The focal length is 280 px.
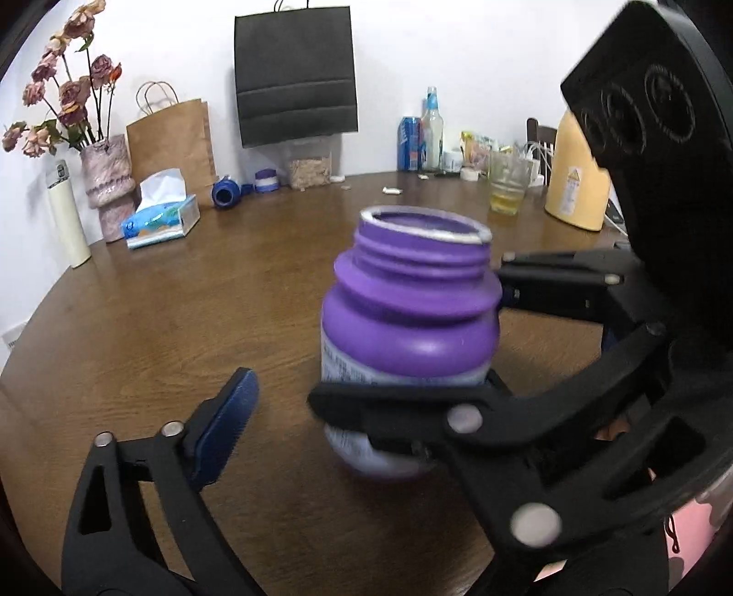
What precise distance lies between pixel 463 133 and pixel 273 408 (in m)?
0.900

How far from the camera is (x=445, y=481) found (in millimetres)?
121

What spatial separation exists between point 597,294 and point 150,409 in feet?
0.875

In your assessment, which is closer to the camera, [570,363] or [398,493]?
[398,493]

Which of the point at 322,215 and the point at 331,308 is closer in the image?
the point at 331,308

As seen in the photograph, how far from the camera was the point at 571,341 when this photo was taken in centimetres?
19.8

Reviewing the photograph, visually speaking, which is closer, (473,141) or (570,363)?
(570,363)

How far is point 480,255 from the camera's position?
0.076 metres

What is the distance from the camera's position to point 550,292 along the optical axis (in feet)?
0.322

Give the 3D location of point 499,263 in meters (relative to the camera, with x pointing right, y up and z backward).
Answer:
(0.162, 0.035, -0.309)

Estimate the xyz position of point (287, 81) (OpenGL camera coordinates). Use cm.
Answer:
(-15.2, 42.6, -43.8)

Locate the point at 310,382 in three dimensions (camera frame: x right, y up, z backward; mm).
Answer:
(-35, -60, -179)

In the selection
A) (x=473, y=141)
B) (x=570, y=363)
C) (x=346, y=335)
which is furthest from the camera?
(x=473, y=141)

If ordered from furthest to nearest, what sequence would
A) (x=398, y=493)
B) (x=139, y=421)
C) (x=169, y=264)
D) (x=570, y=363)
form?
(x=169, y=264)
(x=570, y=363)
(x=139, y=421)
(x=398, y=493)

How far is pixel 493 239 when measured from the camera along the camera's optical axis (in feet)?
1.203

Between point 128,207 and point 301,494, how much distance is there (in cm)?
68.1

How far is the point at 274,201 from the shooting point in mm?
534

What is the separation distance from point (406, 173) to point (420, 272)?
75.1cm

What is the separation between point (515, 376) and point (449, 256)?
0.149 metres

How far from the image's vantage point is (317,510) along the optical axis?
0.109 m

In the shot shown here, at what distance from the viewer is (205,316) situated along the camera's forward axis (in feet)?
0.777

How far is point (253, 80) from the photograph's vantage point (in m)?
0.415

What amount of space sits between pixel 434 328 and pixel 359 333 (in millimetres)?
22
